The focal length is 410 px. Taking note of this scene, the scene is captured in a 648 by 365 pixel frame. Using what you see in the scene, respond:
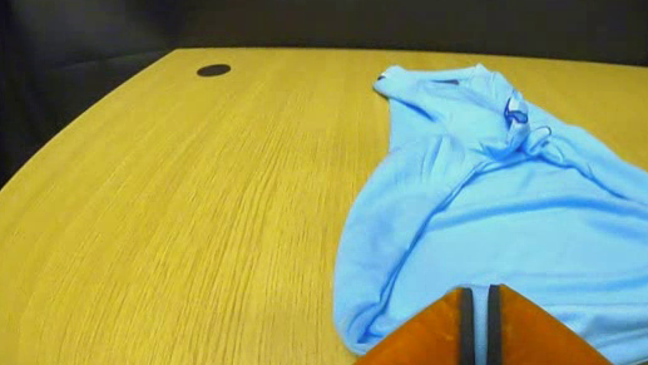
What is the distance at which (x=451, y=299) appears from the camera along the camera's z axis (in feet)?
0.43

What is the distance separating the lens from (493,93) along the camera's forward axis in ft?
1.43

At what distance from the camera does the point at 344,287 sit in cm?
22.0

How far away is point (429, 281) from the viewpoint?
227 millimetres

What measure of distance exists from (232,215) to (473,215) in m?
0.18

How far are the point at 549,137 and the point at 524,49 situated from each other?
39.3cm

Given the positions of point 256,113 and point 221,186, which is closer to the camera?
point 221,186

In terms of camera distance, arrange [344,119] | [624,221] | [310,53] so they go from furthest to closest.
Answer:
1. [310,53]
2. [344,119]
3. [624,221]

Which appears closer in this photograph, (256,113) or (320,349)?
(320,349)

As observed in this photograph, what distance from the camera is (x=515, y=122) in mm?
318

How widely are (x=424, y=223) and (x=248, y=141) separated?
20.7 cm

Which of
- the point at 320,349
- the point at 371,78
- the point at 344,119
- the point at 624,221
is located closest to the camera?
the point at 320,349

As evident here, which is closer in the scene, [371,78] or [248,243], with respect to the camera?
[248,243]

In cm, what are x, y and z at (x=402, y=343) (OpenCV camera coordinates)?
(1.9, 5.4, 10.8)

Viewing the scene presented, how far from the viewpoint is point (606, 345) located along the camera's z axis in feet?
0.48

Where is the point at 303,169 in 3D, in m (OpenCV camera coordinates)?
(-0.017, -0.012, 0.345)

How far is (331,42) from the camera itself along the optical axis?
2.145ft

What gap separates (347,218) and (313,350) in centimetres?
10.7

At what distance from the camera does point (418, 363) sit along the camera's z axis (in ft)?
0.32

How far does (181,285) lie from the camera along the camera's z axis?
0.796ft

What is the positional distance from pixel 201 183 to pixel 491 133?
26.4cm

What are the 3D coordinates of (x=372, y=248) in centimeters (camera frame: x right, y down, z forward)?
(2.9, 4.7, 24.8)

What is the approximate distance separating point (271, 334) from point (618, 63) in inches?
31.38
